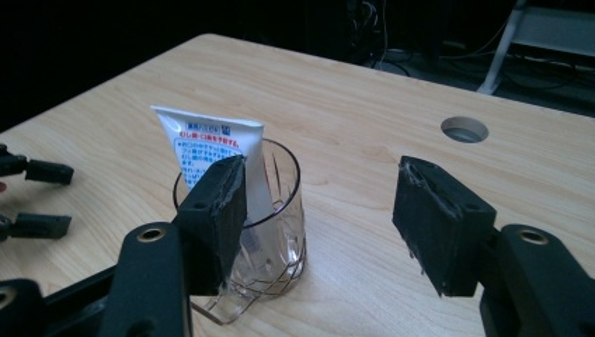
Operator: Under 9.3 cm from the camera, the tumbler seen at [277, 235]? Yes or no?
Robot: no
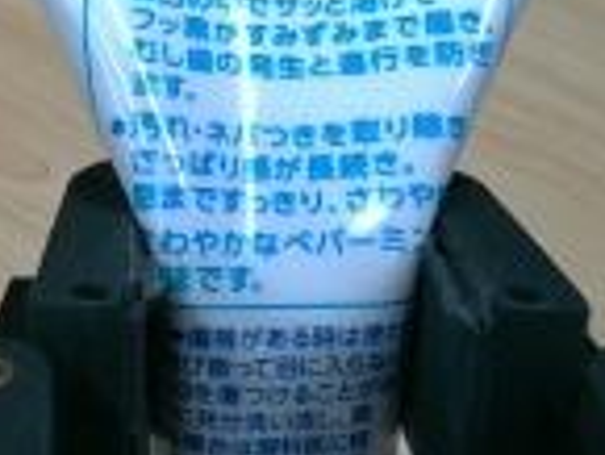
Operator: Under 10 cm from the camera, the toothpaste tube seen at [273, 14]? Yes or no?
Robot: yes
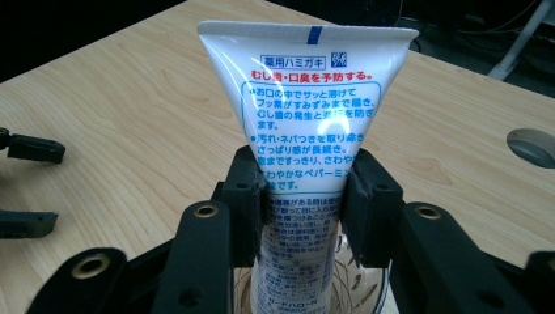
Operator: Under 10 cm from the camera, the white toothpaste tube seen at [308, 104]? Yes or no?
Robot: yes
